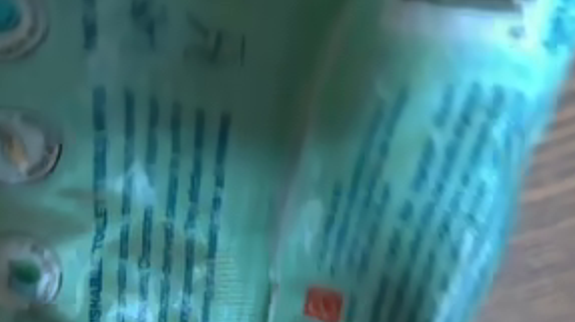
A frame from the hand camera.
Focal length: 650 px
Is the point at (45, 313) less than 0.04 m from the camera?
No.
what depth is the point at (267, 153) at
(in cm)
7.8 cm, roughly.
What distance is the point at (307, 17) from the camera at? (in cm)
Looks like 7.1 cm.
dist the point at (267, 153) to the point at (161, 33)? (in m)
0.019 m or so.
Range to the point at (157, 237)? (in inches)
3.2 in, roughly.
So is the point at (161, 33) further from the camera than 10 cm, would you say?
No.
